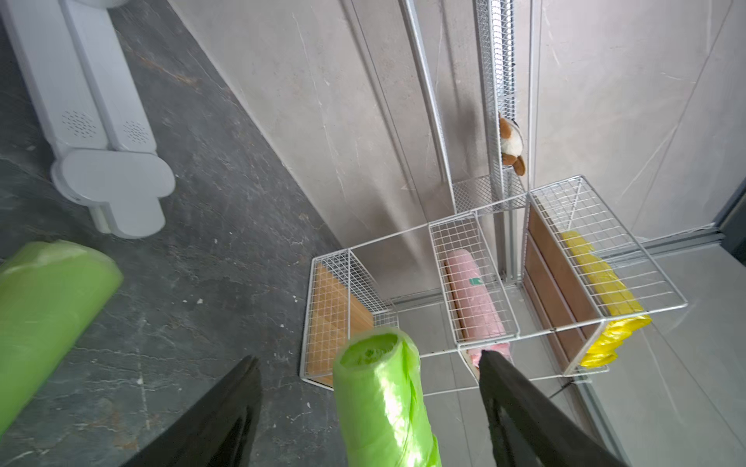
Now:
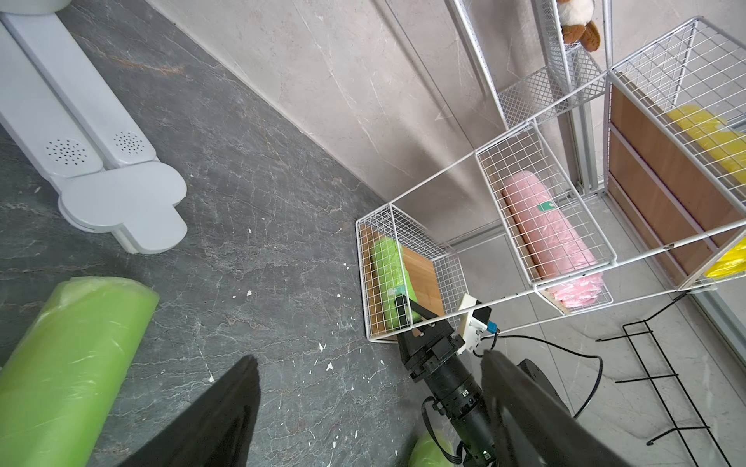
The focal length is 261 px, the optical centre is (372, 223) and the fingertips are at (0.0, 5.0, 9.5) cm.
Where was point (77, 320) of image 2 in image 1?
[48, 281]
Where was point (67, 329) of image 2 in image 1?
[35, 288]
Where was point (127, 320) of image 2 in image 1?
[91, 294]
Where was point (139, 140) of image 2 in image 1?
[145, 132]
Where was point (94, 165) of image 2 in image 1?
[98, 142]
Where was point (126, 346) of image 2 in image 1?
[82, 319]
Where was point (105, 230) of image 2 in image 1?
[87, 203]
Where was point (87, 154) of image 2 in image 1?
[96, 131]
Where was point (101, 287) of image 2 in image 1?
[80, 255]
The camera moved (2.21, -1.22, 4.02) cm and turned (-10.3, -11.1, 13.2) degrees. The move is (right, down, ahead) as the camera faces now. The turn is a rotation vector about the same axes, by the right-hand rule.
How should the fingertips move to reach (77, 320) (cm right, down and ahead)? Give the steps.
Match in image 1: (48, 281)
Lens distortion: small
Without the rotation = (48, 281) rotated by (10.3, 11.1, -13.2) degrees = (173, 280)
Disparity in x = 173 - 77 = 96 px
Pixels from centre = 173 - 372 = -199 px
Depth = (focal length * move right - pixels from centre * move ahead) / disparity = (261 * 2.21 - (-199) * 4.02) / 96 = (576.81 - (-799.98)) / 96 = 1376.79 / 96 = 14.3 cm
Right of the camera: about -16.2 cm
Down from the camera: about 5.0 cm
From the fingertips = (right, down, depth) - fingertips = (-16.2, 5.0, 14.3) - (0.0, 5.0, 9.5) = (-16.2, 0.0, 4.8) cm
Between the fingers? no
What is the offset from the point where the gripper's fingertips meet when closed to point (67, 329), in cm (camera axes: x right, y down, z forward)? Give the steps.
Match in image 1: (35, 288)
Lens distortion: small
Without the rotation = (35, 288) rotated by (10.3, 11.1, -13.2) degrees = (167, 286)
Disparity in x = 167 - 67 = 100 px
Pixels from centre = 167 - 372 = -205 px
Depth = (focal length * move right - pixels from centre * move ahead) / disparity = (261 * 2.21 - (-205) * 4.02) / 100 = (576.81 - (-824.1)) / 100 = 1400.91 / 100 = 14.0 cm
Right of the camera: about -16.4 cm
Down from the camera: about 5.4 cm
From the fingertips = (right, down, depth) - fingertips = (-16.4, 5.4, 14.0) - (0.0, 5.0, 9.5) = (-16.4, 0.4, 4.5) cm
Between the fingers? no
